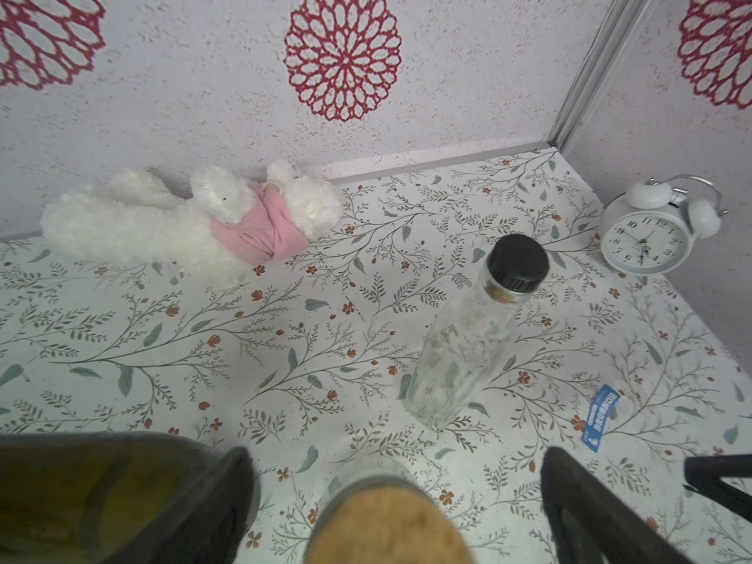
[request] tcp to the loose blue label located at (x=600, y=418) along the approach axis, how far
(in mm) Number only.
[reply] 207
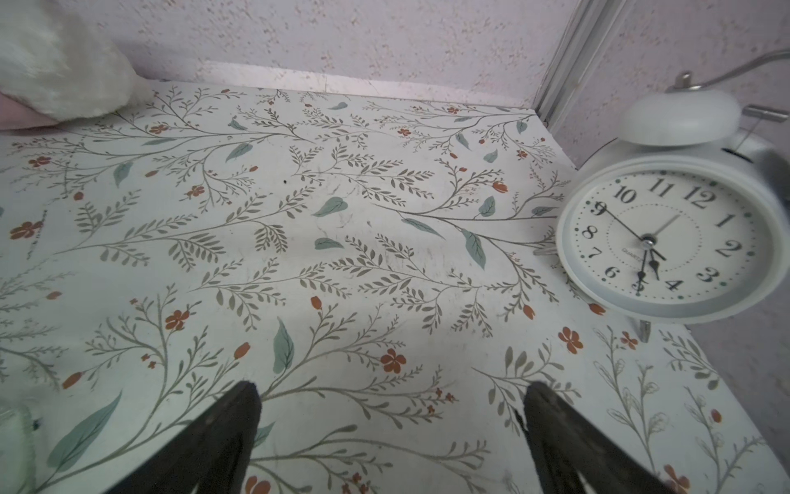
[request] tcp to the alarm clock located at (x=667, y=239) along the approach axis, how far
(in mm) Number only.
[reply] 90
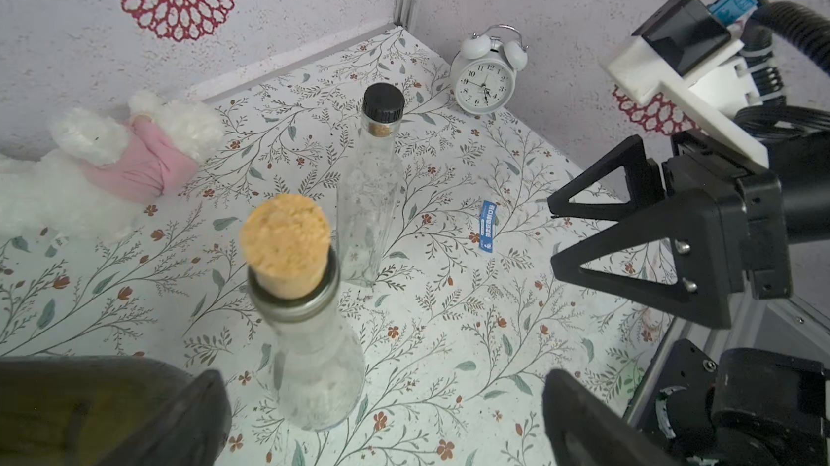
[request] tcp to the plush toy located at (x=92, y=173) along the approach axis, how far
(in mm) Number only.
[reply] 256
